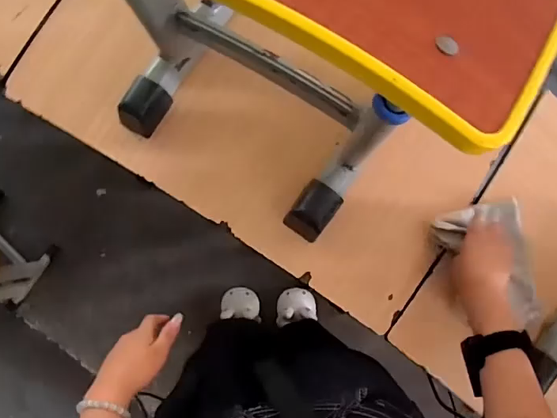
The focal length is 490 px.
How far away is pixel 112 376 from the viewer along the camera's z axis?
0.452 metres

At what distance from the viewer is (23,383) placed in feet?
3.173

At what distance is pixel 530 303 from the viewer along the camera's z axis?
0.605 m

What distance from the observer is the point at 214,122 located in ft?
2.092

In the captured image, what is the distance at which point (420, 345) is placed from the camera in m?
0.609

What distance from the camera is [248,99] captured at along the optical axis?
640 mm

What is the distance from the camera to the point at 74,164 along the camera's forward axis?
1.308m

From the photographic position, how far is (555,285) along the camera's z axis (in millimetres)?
615
